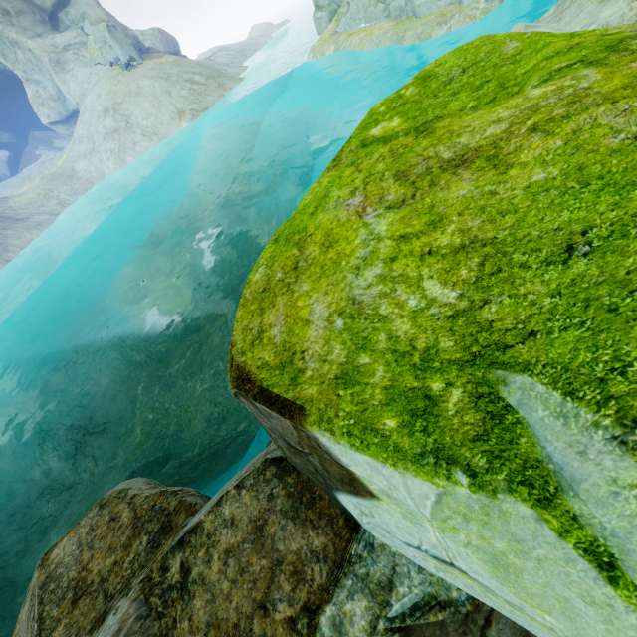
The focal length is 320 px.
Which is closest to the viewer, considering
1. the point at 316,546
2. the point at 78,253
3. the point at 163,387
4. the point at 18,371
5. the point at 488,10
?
the point at 316,546

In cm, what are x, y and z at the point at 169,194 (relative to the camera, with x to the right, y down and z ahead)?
(-1314, -1094, 2812)

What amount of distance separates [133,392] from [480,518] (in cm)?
2244

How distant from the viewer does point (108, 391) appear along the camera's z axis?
19.6 m

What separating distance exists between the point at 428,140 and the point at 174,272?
25021 millimetres

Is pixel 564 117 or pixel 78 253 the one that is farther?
pixel 78 253

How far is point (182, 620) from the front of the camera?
7.61 feet

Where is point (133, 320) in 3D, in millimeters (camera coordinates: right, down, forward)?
(-12889, 174, 22234)

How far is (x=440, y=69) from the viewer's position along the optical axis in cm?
270

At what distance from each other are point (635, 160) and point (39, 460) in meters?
25.5

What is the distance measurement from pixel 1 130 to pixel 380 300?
72940 mm

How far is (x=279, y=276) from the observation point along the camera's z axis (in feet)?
5.92

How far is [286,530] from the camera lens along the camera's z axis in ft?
7.69

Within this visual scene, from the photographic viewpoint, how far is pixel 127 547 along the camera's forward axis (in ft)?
11.3

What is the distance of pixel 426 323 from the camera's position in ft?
4.29

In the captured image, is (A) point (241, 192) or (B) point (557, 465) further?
(A) point (241, 192)

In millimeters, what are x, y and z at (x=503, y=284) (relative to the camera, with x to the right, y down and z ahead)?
(688, -128, 1188)

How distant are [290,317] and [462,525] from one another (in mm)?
1135

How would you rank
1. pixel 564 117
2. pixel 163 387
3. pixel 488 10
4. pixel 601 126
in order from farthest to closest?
pixel 163 387, pixel 488 10, pixel 564 117, pixel 601 126

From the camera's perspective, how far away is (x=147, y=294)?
78.0 ft

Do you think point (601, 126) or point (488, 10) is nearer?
point (601, 126)

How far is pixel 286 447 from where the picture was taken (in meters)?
1.79

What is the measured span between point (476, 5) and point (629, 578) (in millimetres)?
19450
